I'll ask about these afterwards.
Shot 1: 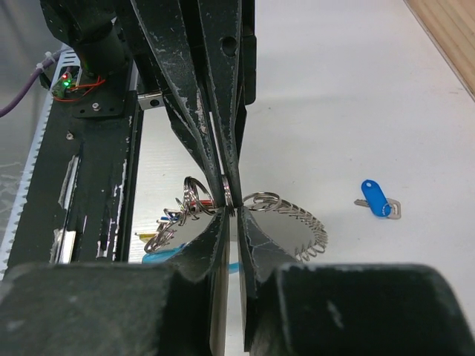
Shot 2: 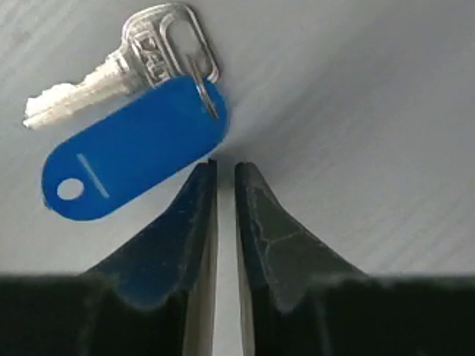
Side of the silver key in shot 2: left.
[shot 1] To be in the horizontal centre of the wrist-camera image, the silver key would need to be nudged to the left.
